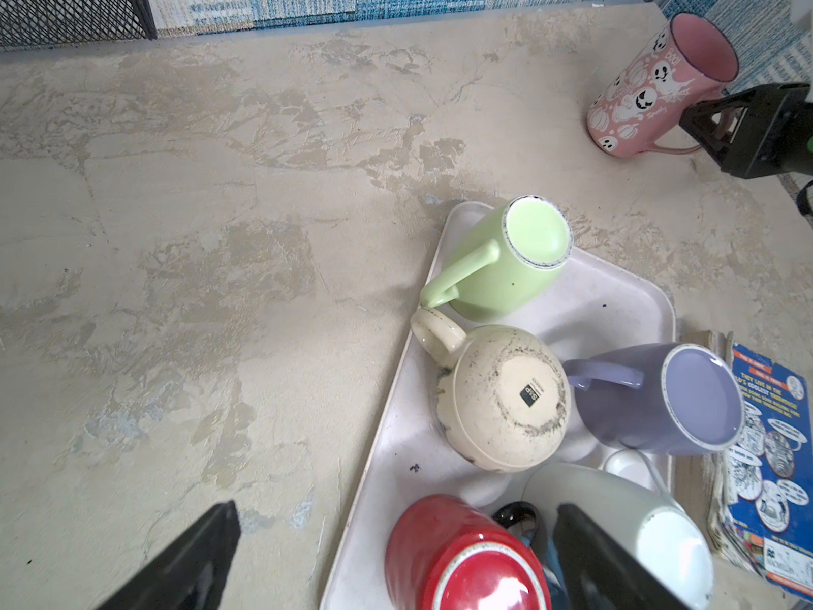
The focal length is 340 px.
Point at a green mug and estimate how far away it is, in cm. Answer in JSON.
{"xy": [512, 252], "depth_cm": 24.4}
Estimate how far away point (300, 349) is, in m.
0.298
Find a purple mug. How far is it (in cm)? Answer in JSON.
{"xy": [657, 395], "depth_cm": 25.5}
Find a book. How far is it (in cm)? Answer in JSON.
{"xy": [746, 492], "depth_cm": 30.5}
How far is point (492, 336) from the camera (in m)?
0.249
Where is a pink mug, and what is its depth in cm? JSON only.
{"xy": [685, 66], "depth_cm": 33.8}
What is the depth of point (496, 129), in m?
0.422
